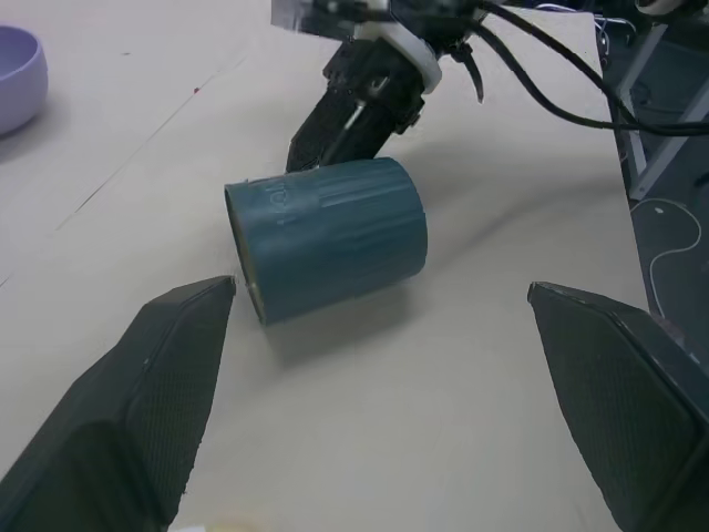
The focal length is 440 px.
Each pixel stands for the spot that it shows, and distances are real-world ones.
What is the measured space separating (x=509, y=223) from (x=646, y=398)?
274 millimetres

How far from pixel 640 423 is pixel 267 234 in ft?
0.572

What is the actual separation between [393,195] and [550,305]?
14.9 centimetres

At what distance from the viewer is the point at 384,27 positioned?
0.239m

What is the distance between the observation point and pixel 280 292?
0.715ft

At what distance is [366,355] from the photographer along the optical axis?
25.5 cm

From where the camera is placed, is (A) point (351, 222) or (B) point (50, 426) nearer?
(B) point (50, 426)

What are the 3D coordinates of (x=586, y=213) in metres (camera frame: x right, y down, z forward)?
(0.179, -0.042, 0.334)

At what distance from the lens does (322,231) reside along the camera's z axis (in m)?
0.219

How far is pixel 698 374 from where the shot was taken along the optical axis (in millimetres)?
62

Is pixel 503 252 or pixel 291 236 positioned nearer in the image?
pixel 291 236

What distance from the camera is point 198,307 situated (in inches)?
3.17

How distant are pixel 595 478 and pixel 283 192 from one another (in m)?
0.183

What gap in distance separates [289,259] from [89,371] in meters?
0.153

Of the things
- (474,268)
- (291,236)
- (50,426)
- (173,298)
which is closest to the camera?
(50,426)

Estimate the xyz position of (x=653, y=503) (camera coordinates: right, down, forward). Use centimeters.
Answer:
(4.3, 3.4, 6.2)

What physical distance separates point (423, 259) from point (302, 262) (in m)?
0.071

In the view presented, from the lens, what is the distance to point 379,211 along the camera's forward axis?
229 millimetres

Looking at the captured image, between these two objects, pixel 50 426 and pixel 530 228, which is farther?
pixel 530 228

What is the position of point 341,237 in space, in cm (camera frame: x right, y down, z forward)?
(-0.6, -1.5, 22.2)

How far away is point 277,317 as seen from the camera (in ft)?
0.748

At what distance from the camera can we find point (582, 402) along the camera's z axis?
79mm

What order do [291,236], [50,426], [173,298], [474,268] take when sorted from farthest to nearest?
[474,268] > [291,236] > [173,298] > [50,426]
